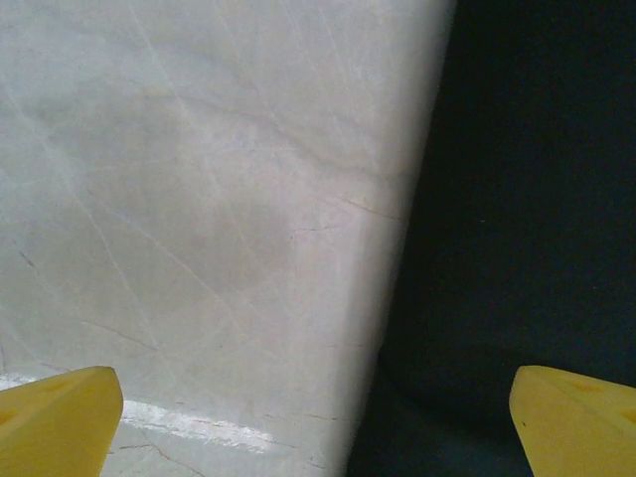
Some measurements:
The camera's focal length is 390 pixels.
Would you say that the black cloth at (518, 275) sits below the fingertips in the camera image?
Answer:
No.
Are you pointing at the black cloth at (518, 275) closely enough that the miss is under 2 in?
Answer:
No
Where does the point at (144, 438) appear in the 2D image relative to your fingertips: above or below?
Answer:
The point at (144, 438) appears below the fingertips in the 2D image.
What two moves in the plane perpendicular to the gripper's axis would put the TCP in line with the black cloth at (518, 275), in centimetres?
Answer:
You'd move 9.4 cm right and 2.0 cm down.
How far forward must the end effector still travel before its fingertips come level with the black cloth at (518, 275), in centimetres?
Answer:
Something like 8.4 cm.
